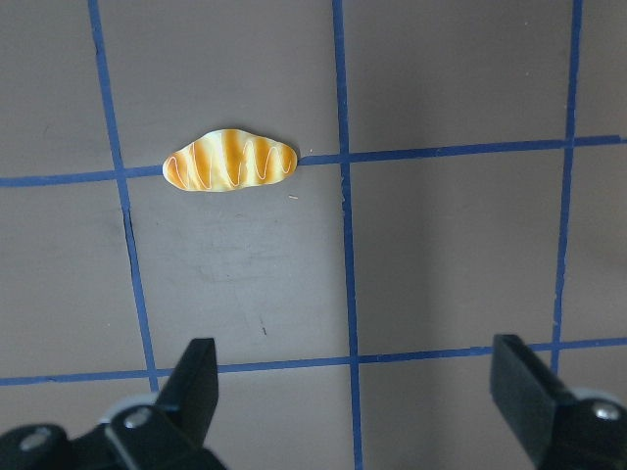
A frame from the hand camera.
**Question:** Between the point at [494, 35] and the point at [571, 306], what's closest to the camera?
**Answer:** the point at [494, 35]

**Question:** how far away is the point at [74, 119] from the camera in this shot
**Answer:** around 47 centimeters

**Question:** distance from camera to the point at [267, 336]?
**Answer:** around 54 centimeters

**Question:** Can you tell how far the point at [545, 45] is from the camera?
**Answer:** around 46 centimeters

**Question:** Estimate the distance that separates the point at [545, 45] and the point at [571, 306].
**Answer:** around 29 centimeters

